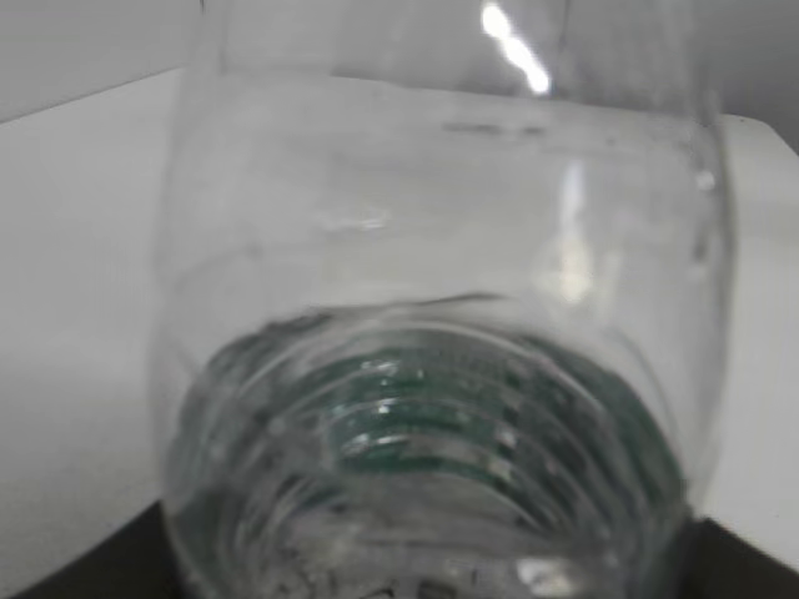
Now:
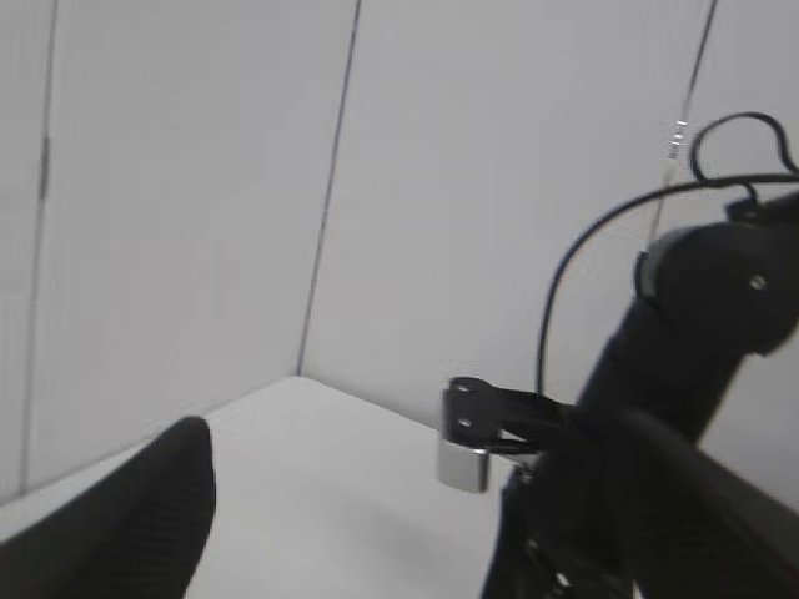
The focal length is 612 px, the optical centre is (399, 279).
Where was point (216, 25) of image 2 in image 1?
out of view
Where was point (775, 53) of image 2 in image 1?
out of view
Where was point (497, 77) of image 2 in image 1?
out of view
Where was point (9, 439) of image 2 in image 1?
out of view
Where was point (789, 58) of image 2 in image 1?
out of view
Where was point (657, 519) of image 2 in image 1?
on the gripper
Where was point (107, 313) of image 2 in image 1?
out of view
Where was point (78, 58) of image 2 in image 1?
out of view
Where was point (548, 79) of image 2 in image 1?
out of view
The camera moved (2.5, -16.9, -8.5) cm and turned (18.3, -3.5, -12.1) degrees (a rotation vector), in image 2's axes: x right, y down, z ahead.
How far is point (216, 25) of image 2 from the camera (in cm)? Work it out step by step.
Match in image 1: out of view, so can't triangulate
Depth ≈ 58.1 cm
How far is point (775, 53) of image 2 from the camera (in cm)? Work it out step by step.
Match in image 1: out of view, so can't triangulate
Depth ≈ 60.9 cm
